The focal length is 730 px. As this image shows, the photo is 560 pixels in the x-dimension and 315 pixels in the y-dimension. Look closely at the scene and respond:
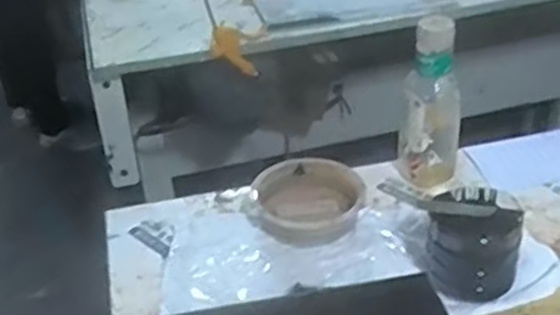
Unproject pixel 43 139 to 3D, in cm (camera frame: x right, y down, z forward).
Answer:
(-84.6, -6.6, 261.2)

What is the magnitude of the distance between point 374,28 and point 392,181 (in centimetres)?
44.3

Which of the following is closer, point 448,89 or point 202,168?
point 448,89

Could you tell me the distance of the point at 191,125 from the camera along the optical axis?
1656 mm

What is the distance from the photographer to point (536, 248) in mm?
800

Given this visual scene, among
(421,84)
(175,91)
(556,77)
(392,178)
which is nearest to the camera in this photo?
(421,84)

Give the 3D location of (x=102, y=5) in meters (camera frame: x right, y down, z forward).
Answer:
(-0.341, -0.293, 1.400)

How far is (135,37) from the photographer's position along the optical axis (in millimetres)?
1279

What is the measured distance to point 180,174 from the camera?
1.781 meters

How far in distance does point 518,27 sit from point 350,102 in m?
0.473

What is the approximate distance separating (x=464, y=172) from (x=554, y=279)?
0.733 ft

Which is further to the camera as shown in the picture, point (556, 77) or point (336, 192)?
point (556, 77)

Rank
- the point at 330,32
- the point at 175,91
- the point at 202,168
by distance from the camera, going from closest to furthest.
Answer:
the point at 330,32
the point at 175,91
the point at 202,168

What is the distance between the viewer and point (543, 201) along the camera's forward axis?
0.867 metres

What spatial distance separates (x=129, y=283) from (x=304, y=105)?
0.986 metres

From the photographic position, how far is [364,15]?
4.099 feet

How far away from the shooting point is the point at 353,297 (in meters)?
0.499

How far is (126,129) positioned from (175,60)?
0.187 metres

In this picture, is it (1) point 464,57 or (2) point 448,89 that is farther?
(1) point 464,57

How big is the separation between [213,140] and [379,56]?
463mm

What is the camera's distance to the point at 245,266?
0.794 m

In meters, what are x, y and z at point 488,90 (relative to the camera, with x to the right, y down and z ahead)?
(0.561, -0.181, 1.980)

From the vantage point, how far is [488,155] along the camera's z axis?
96.5 centimetres
